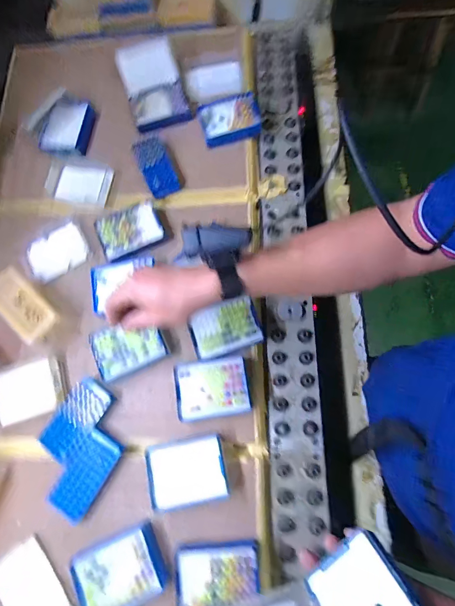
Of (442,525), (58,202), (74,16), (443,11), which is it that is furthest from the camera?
(443,11)

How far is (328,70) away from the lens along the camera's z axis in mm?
732

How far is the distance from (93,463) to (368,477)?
41.9cm

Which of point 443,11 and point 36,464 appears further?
point 443,11

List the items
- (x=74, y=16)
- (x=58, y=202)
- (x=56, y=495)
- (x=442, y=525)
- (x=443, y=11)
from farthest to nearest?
1. (x=443, y=11)
2. (x=74, y=16)
3. (x=58, y=202)
4. (x=56, y=495)
5. (x=442, y=525)

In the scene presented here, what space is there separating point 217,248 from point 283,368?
0.822ft

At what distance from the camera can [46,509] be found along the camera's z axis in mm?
468

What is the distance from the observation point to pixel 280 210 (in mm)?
588

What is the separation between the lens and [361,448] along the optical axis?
46.1 centimetres

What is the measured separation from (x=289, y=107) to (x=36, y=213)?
525mm

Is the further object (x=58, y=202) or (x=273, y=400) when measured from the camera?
(x=58, y=202)

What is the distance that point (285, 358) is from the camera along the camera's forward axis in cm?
51.8

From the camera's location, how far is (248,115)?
0.59 metres

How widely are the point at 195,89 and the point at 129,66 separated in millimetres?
130

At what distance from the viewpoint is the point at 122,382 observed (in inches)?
20.15

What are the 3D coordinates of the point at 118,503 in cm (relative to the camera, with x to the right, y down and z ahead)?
(-15.7, 29.0, 47.4)

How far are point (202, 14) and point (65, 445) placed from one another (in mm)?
902

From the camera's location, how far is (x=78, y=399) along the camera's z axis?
47.3cm

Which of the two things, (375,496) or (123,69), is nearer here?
(375,496)

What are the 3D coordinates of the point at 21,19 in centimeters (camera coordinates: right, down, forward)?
(-51.6, -71.3, 82.0)

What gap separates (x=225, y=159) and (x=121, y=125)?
0.22 meters

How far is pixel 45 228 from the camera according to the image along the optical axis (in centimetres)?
60.1

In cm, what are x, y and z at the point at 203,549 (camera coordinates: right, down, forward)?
(-3.1, 32.2, 42.5)
